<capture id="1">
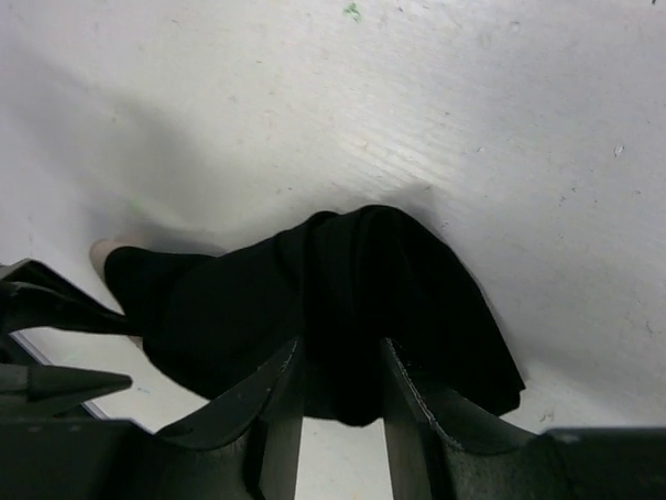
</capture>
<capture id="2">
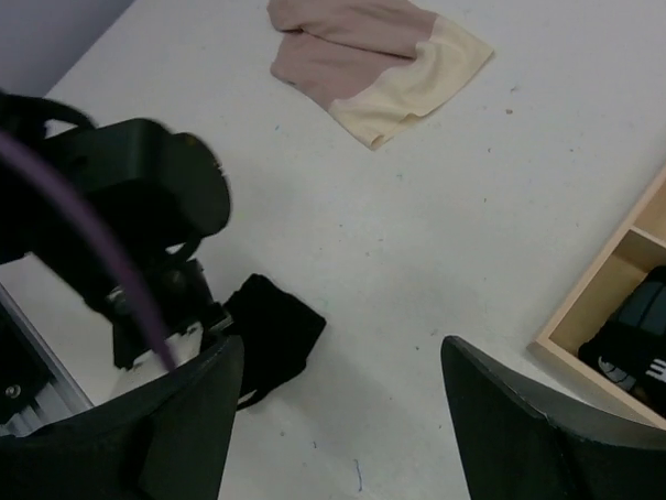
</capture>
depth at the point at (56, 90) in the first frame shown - 26.1 centimeters
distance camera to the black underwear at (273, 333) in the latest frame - 40.9 centimeters
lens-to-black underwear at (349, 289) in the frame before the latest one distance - 15.1 centimeters
